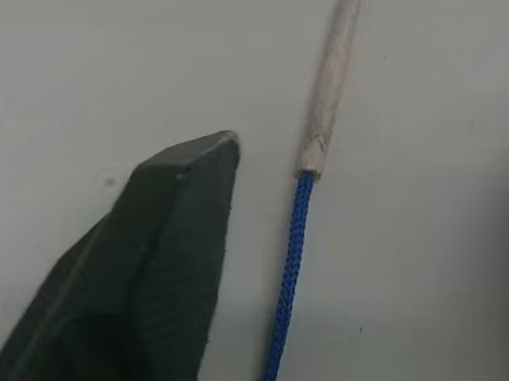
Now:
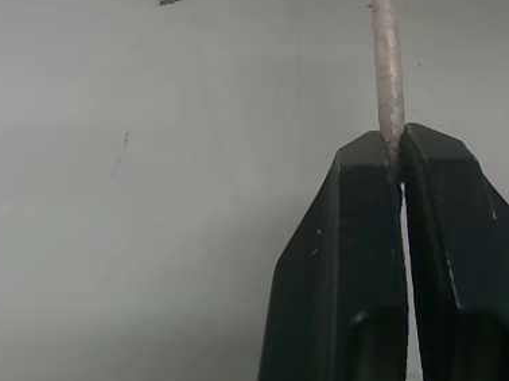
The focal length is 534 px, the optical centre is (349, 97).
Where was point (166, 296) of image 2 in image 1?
[394, 209]
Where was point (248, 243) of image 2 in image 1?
[478, 154]
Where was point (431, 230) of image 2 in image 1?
on the gripper
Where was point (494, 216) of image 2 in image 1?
on the gripper
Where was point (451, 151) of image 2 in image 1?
on the gripper
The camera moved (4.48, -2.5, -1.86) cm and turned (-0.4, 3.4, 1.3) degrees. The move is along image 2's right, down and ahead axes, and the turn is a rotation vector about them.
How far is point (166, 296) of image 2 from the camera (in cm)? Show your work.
Match in image 1: (394, 209)
Lens distortion: small
Without the rotation = (394, 209) rotated by (0.4, -3.4, -1.3) degrees = (365, 204)
Shift in x = 365 - 166 = 199 px
Pixels from centre = 365 - 349 = 16 px
Depth = (focal length * move right - pixels from centre * move ahead) / shift = (534 * 4.48 - 16 * (-1.86)) / 199 = (2392.32 - (-29.76)) / 199 = 2422.08 / 199 = 12.2 cm
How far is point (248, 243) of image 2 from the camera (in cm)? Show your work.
Match in image 1: (478, 154)
Lens distortion: small
Without the rotation = (478, 154) rotated by (0.4, -3.4, -1.3) degrees = (446, 147)
Shift in x = 446 - 248 = 198 px
Pixels from centre = 446 - 349 = 97 px
Depth = (focal length * move right - pixels from centre * move ahead) / shift = (534 * 4.48 - 97 * (-1.86)) / 198 = (2392.32 - (-180.42)) / 198 = 2572.74 / 198 = 13.0 cm
